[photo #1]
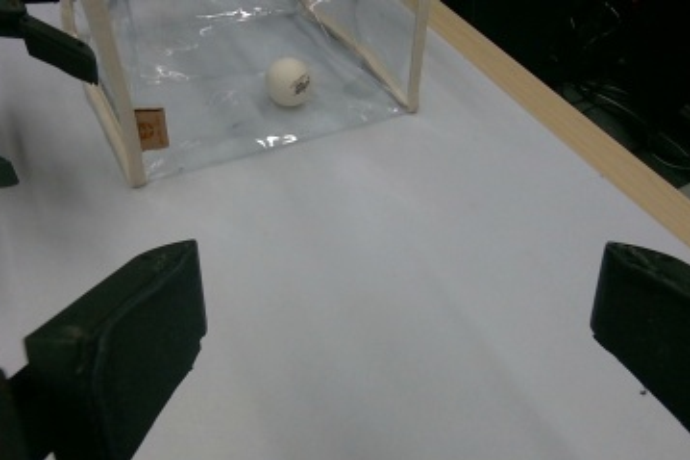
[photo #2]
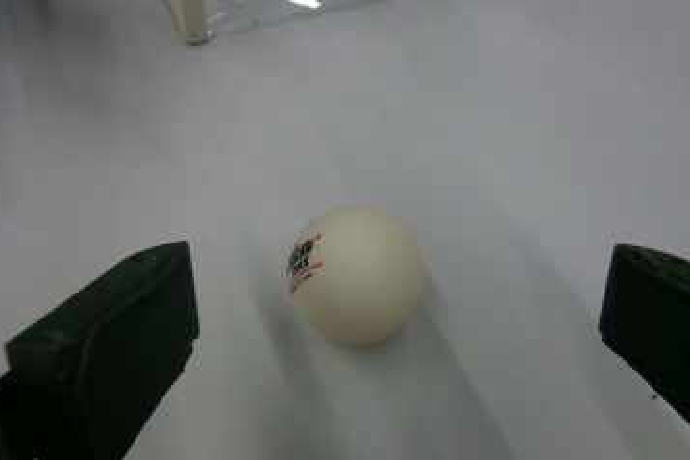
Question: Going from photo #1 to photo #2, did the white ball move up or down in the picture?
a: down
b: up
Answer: a

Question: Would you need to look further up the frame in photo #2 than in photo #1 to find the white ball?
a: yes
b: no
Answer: b

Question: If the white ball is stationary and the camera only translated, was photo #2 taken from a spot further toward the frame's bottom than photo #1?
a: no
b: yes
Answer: a

